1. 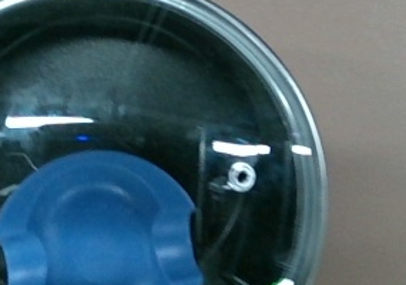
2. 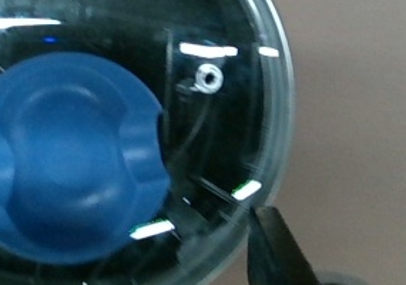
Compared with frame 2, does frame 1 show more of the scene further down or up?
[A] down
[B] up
B
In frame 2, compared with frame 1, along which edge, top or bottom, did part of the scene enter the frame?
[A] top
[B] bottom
B
